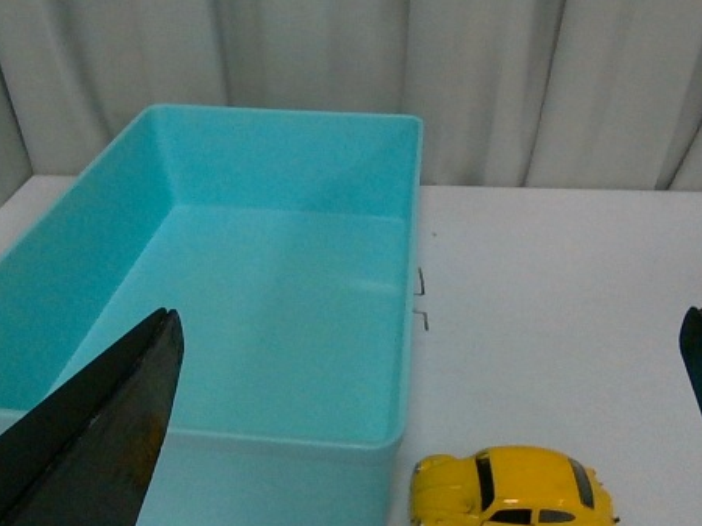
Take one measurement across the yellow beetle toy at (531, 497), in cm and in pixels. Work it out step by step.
True size ~ 10.1 cm
Edges: (411, 497), (610, 497)
Apparent size = 610 - 411 = 199 px
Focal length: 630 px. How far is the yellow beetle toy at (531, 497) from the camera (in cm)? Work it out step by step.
Depth = focal length * true size / apparent size = 630 * 10.1 / 199 = 32.0 cm
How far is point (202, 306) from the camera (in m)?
0.467
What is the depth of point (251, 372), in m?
0.414
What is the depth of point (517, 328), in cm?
45.8
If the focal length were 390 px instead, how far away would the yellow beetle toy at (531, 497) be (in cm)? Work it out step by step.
Depth = focal length * true size / apparent size = 390 * 10.1 / 199 = 19.8 cm
